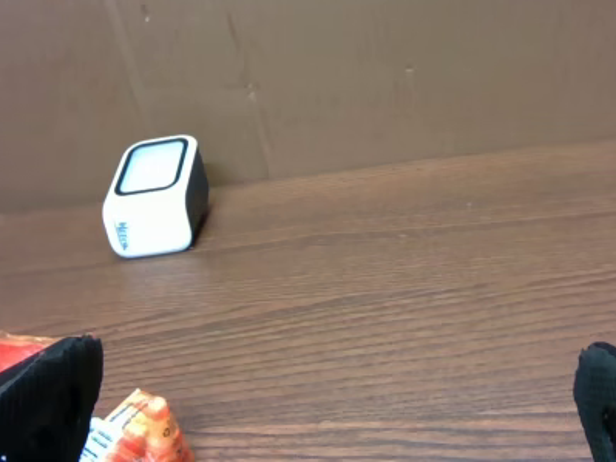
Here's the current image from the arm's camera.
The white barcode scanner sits 450 mm from the gripper's fingertips.
